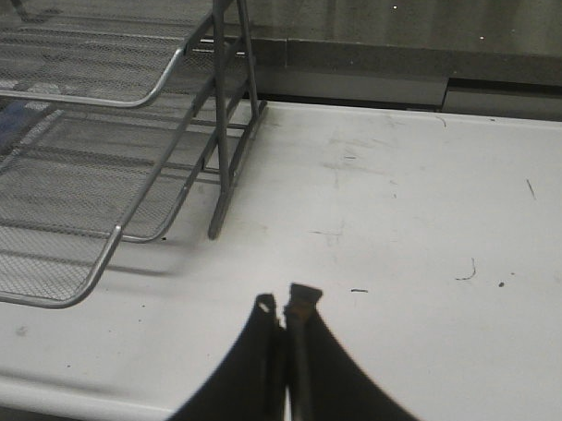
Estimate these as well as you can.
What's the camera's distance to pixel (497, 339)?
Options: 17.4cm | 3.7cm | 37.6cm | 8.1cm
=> 37.6cm
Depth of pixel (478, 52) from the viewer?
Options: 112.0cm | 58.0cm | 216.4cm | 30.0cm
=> 58.0cm
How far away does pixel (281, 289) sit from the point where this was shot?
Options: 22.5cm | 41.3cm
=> 41.3cm
